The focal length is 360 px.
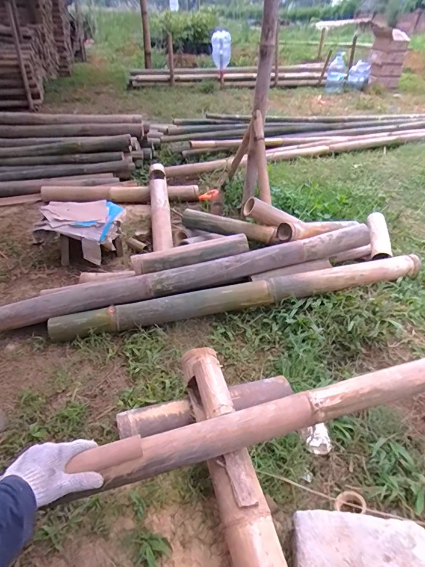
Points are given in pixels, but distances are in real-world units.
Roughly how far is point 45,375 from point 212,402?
1.819 feet

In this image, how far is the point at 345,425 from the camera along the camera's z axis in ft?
2.992

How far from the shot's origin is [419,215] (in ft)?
5.648

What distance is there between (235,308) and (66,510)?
2.375 ft

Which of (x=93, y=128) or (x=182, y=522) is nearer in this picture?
(x=182, y=522)

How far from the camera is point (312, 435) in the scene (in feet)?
2.940

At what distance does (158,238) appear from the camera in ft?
5.274

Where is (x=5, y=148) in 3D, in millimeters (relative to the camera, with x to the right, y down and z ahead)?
(-1239, -804, 2144)

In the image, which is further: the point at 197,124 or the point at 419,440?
the point at 197,124

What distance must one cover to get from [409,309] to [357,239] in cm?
30.6

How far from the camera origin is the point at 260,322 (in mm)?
1210

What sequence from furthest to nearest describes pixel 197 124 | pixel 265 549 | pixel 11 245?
pixel 197 124, pixel 11 245, pixel 265 549

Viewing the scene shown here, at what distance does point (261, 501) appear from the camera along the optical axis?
668 millimetres

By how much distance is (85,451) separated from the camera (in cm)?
64.5

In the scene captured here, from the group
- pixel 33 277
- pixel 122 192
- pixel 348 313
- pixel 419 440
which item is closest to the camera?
pixel 419 440

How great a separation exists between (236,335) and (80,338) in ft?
1.638

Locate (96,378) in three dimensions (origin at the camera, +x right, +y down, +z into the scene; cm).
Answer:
(-34.3, 28.1, 105.6)

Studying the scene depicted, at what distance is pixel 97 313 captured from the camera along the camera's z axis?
1164 millimetres

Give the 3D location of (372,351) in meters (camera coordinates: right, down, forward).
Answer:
(0.480, 0.203, 1.074)

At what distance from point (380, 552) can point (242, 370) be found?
54.1cm

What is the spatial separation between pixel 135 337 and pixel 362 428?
697 mm

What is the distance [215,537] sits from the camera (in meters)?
0.714

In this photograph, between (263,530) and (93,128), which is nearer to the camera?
(263,530)
